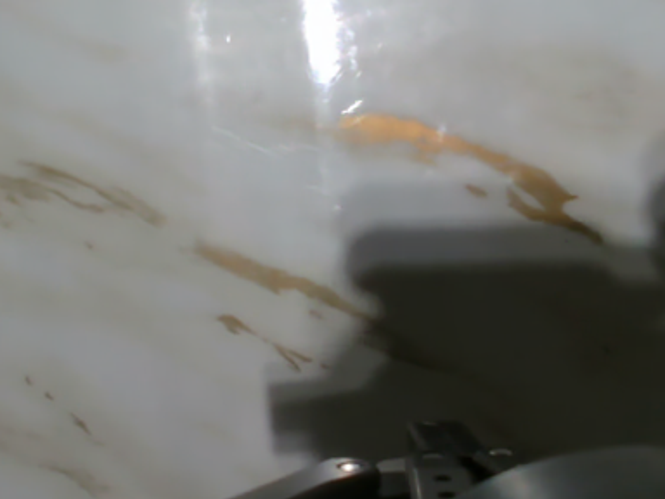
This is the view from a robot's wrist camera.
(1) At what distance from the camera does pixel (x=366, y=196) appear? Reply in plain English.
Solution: 30.3 cm, roughly.
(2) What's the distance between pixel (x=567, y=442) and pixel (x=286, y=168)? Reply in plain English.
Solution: Best guess: 15.6 cm.
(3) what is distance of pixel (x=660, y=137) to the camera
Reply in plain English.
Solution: About 29.8 cm.
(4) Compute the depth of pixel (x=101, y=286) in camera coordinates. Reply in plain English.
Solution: It's about 30.9 cm away.
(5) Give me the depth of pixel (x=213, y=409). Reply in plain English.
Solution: Maybe 31.6 cm.
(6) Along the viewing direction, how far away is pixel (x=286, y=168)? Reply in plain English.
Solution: I'd estimate 30.2 cm.
